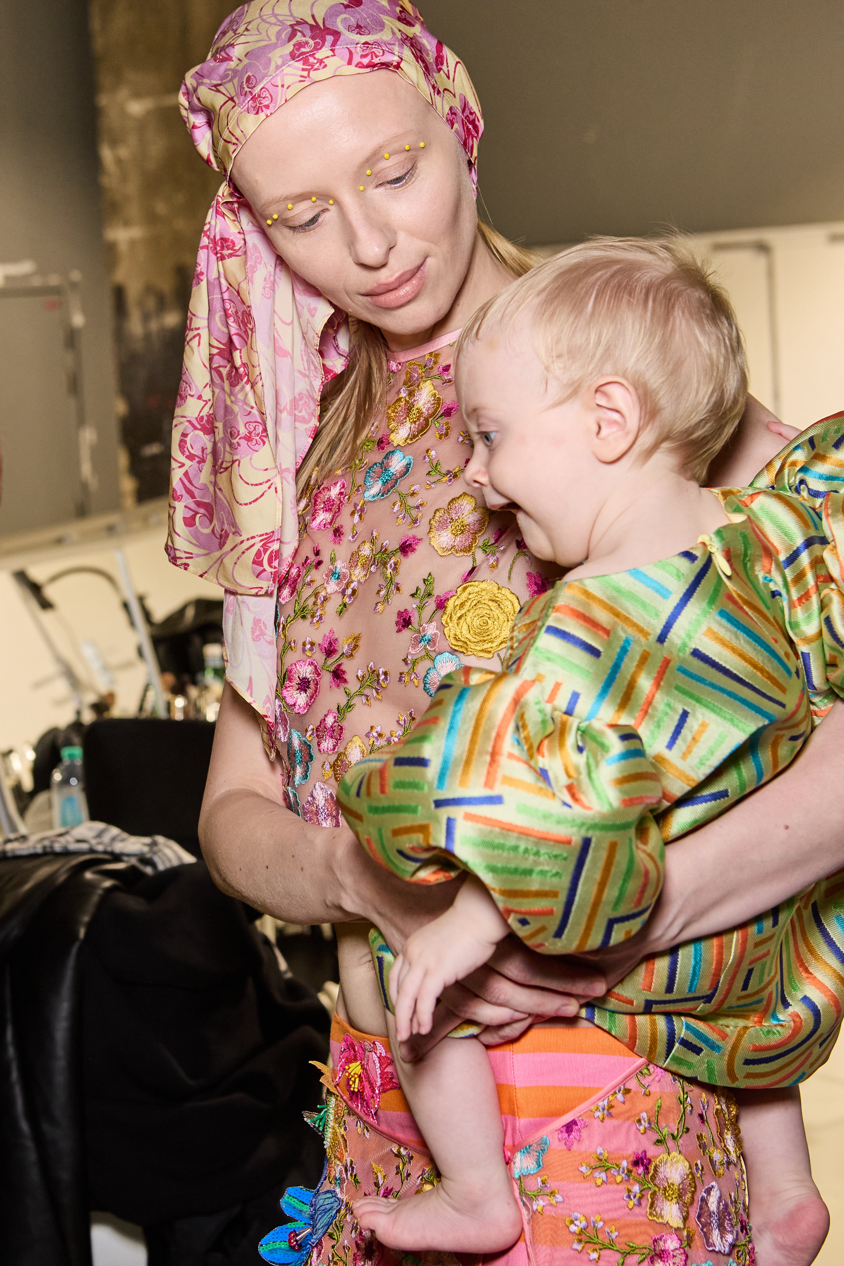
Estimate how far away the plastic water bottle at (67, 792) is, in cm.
366.2
